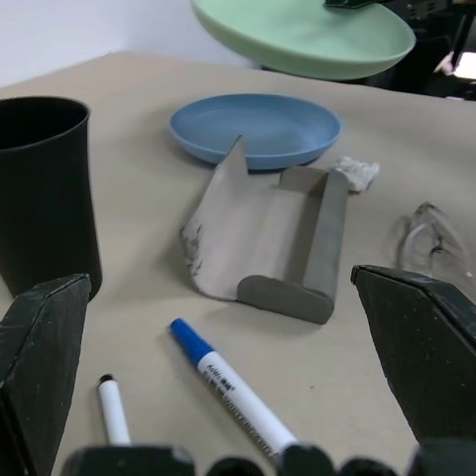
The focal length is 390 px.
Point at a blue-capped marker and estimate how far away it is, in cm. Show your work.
Location: (252, 412)
Edges: (220, 395), (240, 376)
Size in pixels = √((240 − 220)² + (395 − 376)²) = 28 px
Physical size ≈ 1.5 cm
Distance = focal length × physical size ÷ size in pixels = 390 × 1.5 ÷ 28 = 20.9 cm
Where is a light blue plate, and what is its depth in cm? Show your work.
Location: (287, 131)
Edges: (172, 132), (339, 132)
Size in pixels = 339 − 172 = 167 px
Physical size ≈ 18.5 cm
Distance = focal length × physical size ÷ size in pixels = 390 × 18.5 ÷ 167 = 43.2 cm
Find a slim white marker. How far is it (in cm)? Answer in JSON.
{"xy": [117, 430], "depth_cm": 19.2}
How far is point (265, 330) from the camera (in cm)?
24.8
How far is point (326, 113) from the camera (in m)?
0.468
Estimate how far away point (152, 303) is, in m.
0.265
